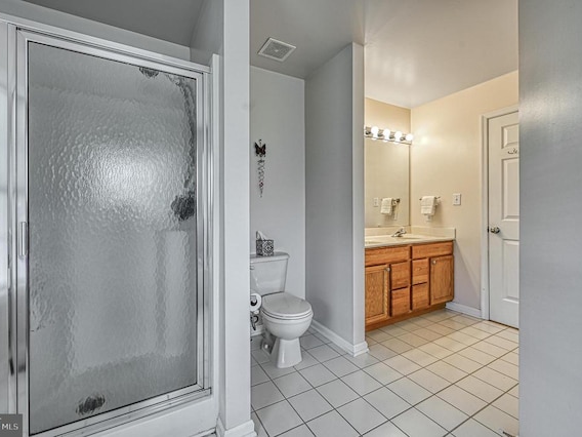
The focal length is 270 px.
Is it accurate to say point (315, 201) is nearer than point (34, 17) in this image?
No

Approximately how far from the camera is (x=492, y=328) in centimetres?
263

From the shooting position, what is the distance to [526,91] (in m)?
1.22

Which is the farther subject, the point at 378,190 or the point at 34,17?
the point at 378,190

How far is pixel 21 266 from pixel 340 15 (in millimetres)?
2208

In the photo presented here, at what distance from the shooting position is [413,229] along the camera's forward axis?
11.2 ft

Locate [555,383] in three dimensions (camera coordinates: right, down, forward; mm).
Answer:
(1038, 646, 1108)

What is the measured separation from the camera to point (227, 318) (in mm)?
1283

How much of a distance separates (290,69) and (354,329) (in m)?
2.31

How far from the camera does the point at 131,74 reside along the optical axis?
4.08ft

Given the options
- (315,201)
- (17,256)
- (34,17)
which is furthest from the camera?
(315,201)

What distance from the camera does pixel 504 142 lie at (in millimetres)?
2690

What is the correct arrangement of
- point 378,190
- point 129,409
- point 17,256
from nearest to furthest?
point 17,256
point 129,409
point 378,190

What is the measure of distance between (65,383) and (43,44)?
1.43 m

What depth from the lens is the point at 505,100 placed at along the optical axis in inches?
105

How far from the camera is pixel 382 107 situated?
10.6 ft

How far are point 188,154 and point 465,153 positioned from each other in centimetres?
288

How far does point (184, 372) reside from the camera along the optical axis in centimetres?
138

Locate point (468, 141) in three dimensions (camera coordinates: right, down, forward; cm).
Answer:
(187, -82, 293)

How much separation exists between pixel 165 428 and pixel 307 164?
221 centimetres

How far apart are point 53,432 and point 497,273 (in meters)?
3.46

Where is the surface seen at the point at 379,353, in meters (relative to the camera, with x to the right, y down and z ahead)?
(0.69, 1.05, 2.15)

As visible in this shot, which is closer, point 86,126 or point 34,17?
point 86,126
